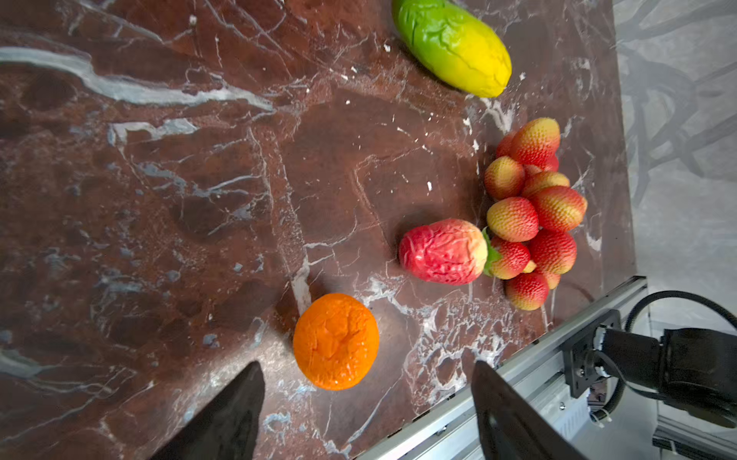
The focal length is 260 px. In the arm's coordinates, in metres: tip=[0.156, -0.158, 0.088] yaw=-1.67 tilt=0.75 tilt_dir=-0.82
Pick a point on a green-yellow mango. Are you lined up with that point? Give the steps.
Green-yellow mango: at (454, 43)
Where the gripper would land, going straight down: (315, 339)
Gap right in the picture ~ 0.106 m
Gap up in the picture ~ 0.189 m
Picture right, in the arm's axes = (cos(yaw), sin(yaw)) = (cos(-1.67), sin(-1.67)) = (-0.099, -0.995)
Picture up, in the arm's axes = (-sin(yaw), cos(yaw)) = (0.995, -0.099)
Move = gap right * picture right + gap up * picture up = 0.106 * (-0.099, -0.995) + 0.189 * (0.995, -0.099) = (0.178, -0.124) m
New position = tip + move = (0.156, -0.158) + (0.178, -0.124) = (0.334, -0.282) m
Length of the move = sqrt(0.178**2 + (-0.124)**2) = 0.217 m
Lined up (within 0.02 m)? 0.217 >= 0.02, so no
